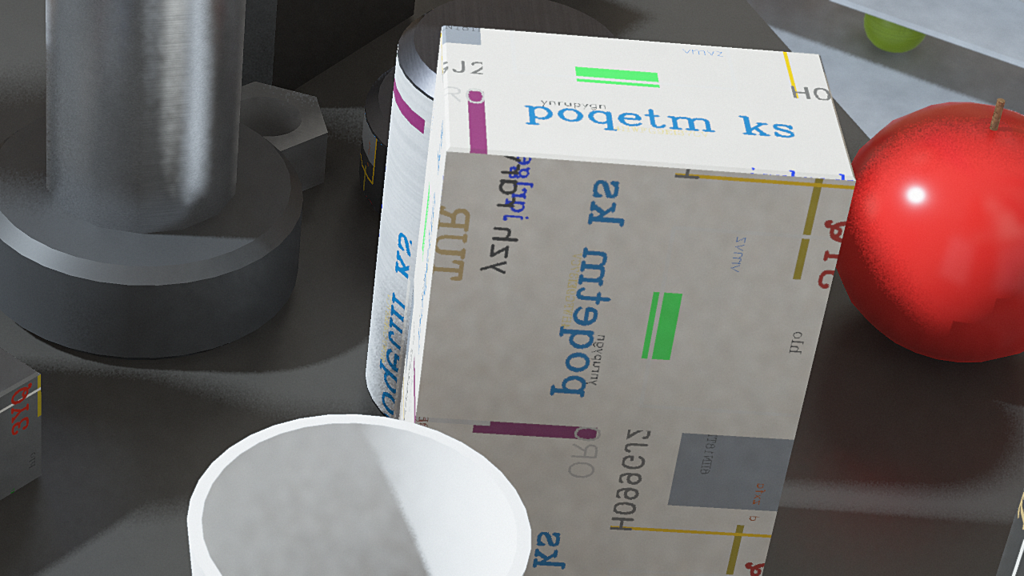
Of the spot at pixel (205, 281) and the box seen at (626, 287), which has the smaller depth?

the box seen at (626, 287)

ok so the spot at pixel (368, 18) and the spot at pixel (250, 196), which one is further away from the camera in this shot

the spot at pixel (368, 18)

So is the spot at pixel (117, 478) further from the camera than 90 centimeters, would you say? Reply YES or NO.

NO

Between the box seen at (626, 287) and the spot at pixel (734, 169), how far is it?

4.1 centimeters

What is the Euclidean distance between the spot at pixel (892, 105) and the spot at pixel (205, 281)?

172.2 centimeters

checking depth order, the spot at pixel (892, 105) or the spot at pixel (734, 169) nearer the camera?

the spot at pixel (734, 169)

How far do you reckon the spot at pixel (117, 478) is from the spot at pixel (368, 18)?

25.8 centimeters

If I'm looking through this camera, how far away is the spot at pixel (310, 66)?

84.9 centimeters

